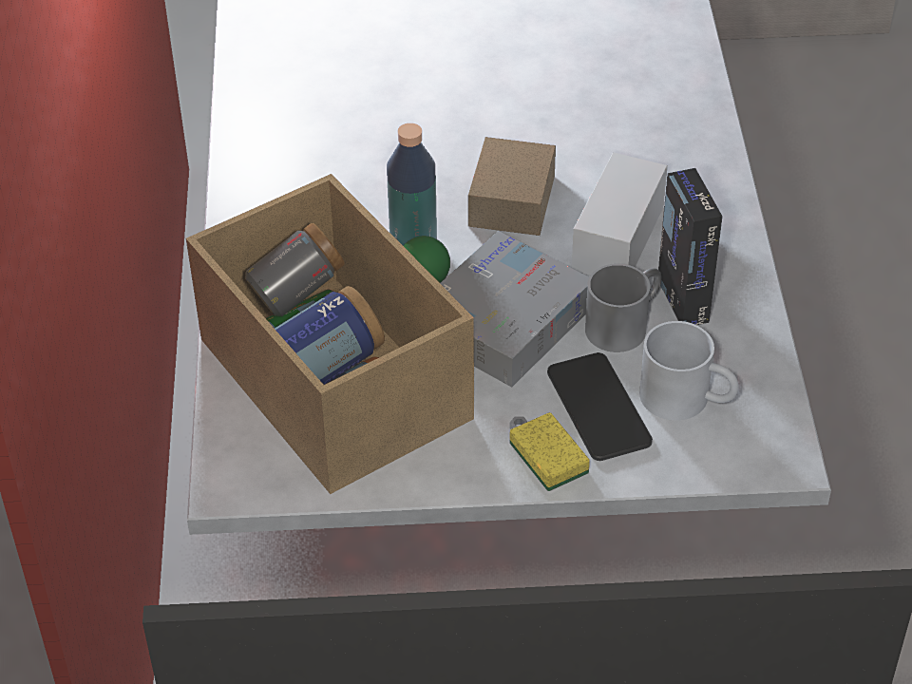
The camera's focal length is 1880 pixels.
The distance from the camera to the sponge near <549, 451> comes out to 7.1 feet.
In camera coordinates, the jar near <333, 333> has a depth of 6.9 feet.
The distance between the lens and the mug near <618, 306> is 7.3 feet.
